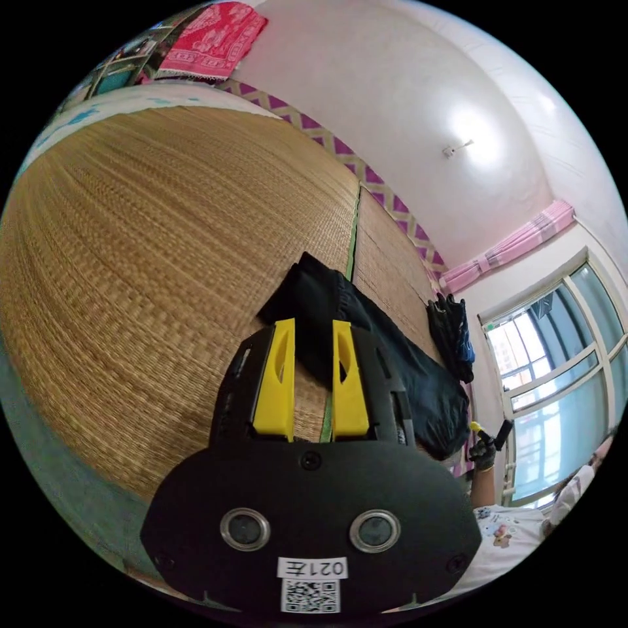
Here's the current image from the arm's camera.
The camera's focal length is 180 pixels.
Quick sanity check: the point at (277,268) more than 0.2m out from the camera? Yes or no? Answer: yes
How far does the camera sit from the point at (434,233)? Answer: It's 182.6cm away.
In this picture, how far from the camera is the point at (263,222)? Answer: Around 31.9cm.
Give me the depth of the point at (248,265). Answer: The point at (248,265) sits about 25.8cm away.
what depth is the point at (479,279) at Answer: Depth: 167.0cm.
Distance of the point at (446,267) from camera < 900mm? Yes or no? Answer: no
